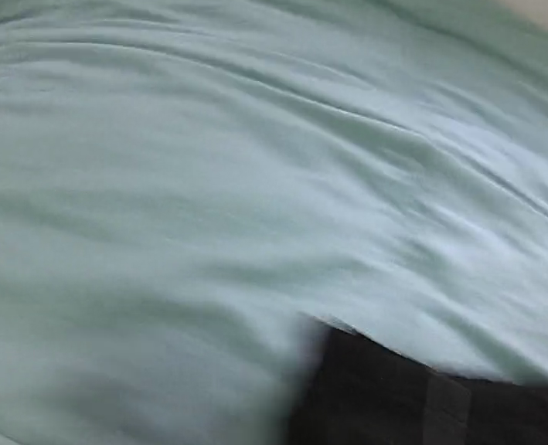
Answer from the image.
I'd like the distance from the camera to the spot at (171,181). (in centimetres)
32.1

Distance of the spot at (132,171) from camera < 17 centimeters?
no

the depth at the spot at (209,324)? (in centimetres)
26.1

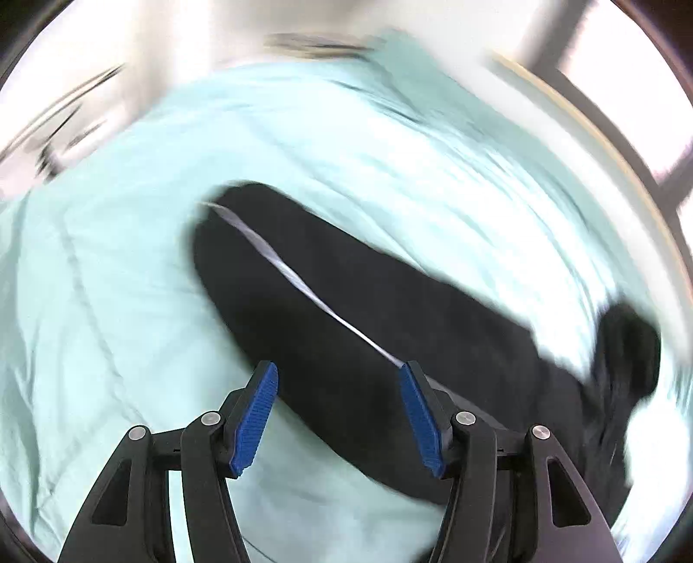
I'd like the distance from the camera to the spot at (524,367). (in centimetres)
24.5

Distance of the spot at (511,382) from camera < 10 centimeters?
no

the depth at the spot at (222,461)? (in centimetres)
6.1

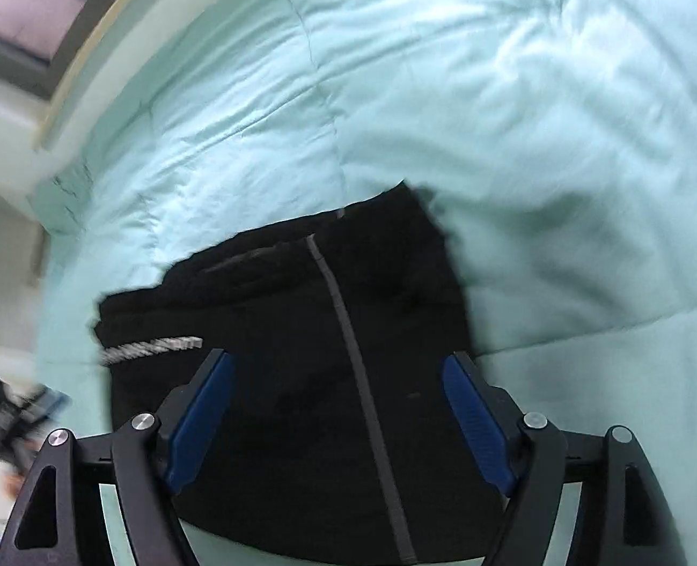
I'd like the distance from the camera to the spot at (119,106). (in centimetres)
53.1

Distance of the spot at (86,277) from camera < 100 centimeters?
yes

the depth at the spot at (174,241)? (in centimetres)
41.6

